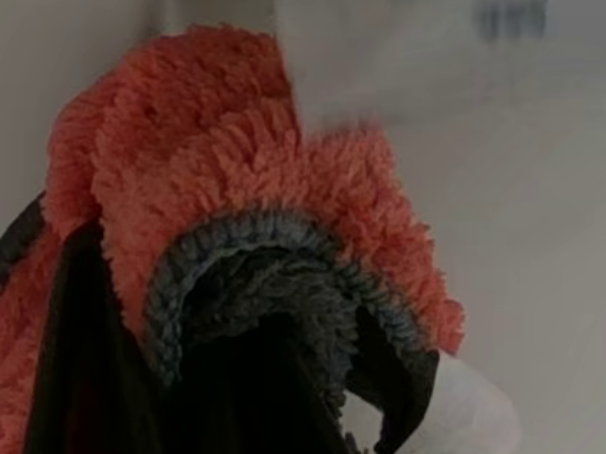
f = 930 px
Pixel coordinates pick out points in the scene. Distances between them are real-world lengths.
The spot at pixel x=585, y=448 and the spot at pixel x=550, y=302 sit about twenty-eight millimetres from each other.
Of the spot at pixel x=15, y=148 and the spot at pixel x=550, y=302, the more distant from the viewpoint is the spot at pixel x=550, y=302.
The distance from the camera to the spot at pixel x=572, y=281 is one hundred eighty-seven millimetres.
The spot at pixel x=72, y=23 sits one hundred sixteen millimetres from the camera.
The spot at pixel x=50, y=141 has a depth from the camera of one hundred sixteen millimetres.
